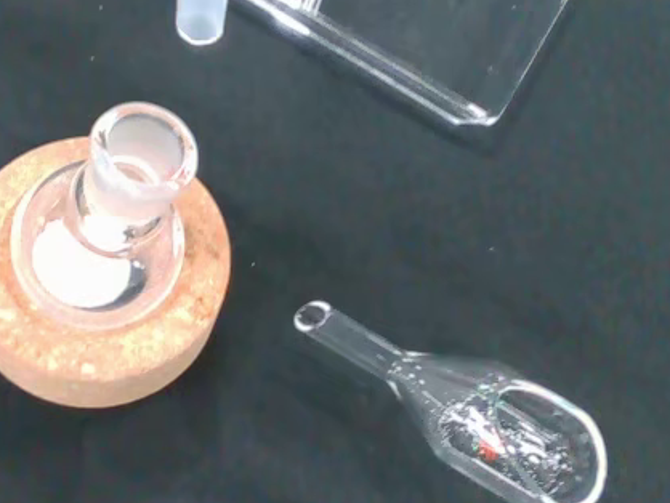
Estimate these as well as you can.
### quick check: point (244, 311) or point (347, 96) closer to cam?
Point (244, 311)

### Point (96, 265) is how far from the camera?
274 millimeters

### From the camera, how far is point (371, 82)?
379 millimeters

